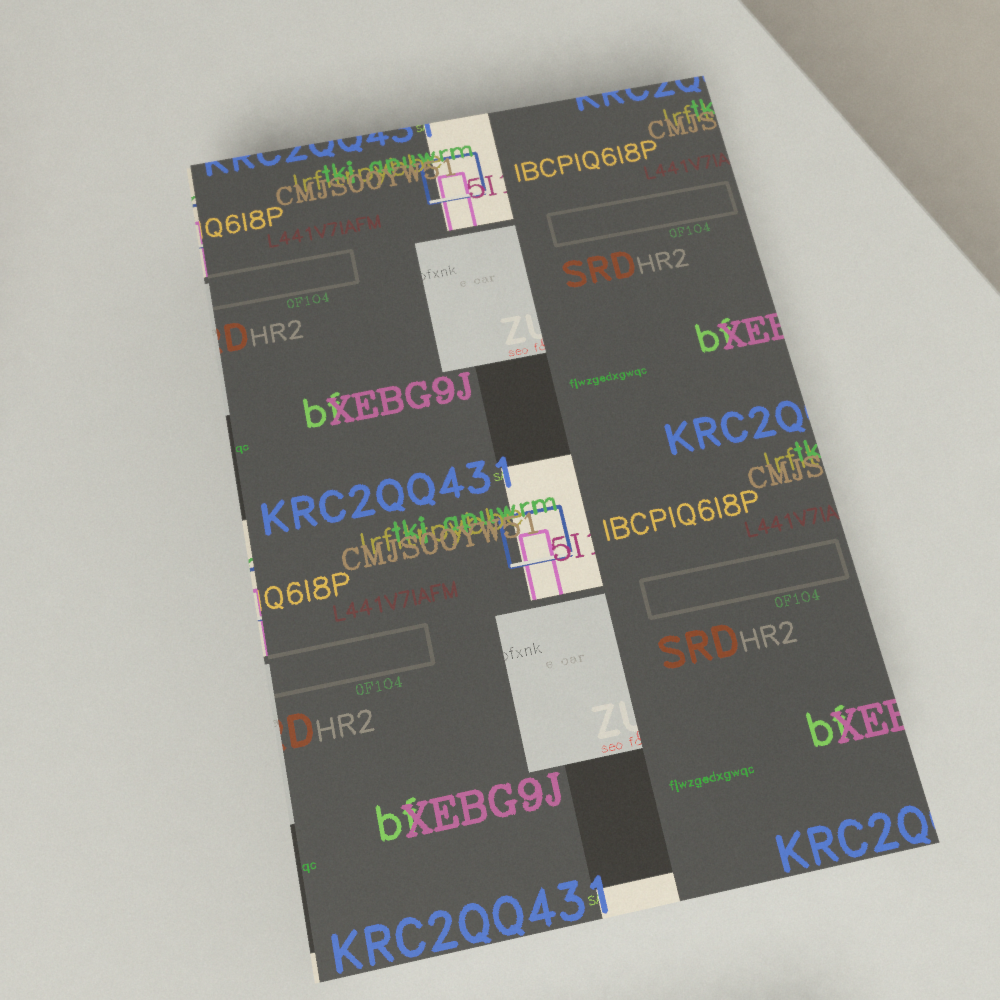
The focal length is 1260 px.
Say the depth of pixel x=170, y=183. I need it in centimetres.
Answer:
31.7 centimetres
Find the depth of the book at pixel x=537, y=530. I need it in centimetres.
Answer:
25.5 centimetres
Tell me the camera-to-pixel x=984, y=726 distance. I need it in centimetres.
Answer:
27.8 centimetres
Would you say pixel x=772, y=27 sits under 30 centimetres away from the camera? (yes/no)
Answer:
No
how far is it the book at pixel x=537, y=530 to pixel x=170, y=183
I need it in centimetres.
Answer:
13.9 centimetres
